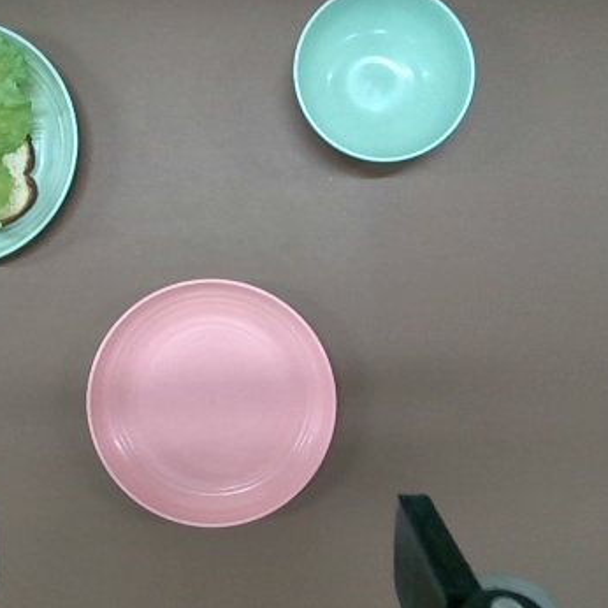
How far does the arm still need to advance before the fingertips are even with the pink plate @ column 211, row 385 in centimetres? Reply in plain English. The pink plate: 39.0 cm.
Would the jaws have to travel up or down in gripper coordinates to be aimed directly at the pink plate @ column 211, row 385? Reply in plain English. Go down.
